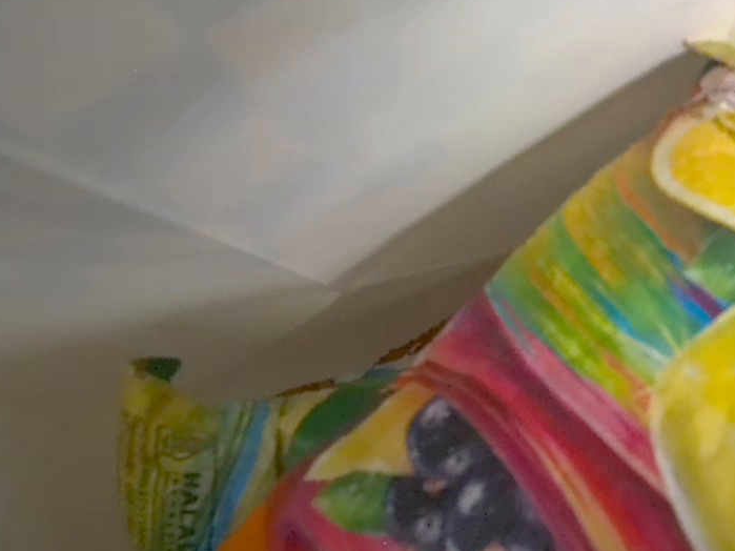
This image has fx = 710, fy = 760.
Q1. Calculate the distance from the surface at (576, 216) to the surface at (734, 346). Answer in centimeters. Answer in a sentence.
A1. The Euclidean distance from the surface at (576, 216) to the surface at (734, 346) measures 2.3 centimeters.

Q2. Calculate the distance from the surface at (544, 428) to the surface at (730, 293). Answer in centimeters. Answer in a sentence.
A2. The Euclidean distance from the surface at (544, 428) to the surface at (730, 293) measures 2.4 centimeters.

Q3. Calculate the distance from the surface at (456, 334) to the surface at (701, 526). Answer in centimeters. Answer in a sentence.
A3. The Euclidean distance from the surface at (456, 334) to the surface at (701, 526) measures 3.3 centimeters.

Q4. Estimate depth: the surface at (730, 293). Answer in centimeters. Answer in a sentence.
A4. The surface at (730, 293) sits 6.8 centimeters from the camera.

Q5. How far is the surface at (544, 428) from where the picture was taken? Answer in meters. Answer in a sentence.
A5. The surface at (544, 428) sits 0.070 meters from the camera.

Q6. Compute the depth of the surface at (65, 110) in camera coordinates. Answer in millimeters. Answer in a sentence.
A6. The surface at (65, 110) lies at roughly 67 millimeters from the camera.

